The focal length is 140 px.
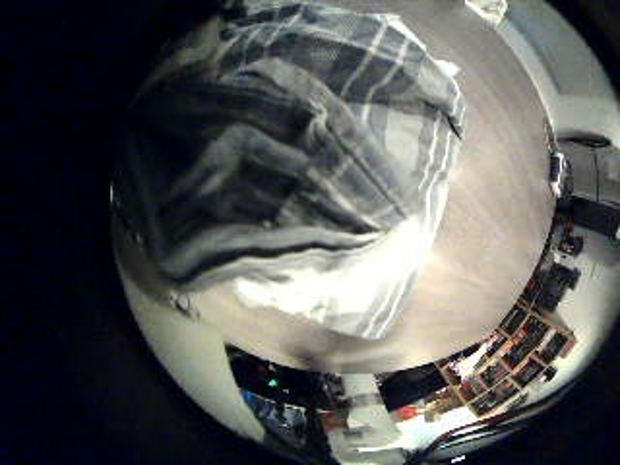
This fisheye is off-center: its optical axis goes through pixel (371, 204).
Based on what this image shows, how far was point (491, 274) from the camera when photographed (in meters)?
0.239

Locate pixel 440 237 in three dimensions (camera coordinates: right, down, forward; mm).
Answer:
(91, 43, 179)

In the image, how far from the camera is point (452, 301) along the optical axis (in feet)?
0.710

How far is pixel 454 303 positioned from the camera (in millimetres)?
220

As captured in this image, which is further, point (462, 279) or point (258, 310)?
point (462, 279)

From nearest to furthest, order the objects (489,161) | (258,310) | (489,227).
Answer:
1. (258,310)
2. (489,161)
3. (489,227)

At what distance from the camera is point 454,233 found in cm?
18.5

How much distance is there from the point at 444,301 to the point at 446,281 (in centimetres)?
4.8

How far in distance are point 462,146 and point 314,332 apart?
334mm

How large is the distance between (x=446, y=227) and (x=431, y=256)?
0.145 feet

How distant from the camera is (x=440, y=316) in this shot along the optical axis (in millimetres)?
218

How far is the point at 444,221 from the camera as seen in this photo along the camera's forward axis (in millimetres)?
177

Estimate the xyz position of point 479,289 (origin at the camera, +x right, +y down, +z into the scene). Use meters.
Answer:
(0.231, 0.182, 0.237)

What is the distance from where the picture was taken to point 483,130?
0.174 meters

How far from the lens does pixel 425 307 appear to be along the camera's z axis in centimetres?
19.9

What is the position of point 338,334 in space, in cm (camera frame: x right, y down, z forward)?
(-5.0, 19.4, 16.8)

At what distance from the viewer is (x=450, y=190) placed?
172mm

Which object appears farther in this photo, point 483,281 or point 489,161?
point 483,281

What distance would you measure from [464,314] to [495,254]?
0.155 metres

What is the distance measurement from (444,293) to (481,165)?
213 millimetres

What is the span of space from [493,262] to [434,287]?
0.519ft

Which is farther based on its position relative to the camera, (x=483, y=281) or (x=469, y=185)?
(x=483, y=281)

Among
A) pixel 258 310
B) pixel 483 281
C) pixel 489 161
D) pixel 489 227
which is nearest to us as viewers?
pixel 258 310
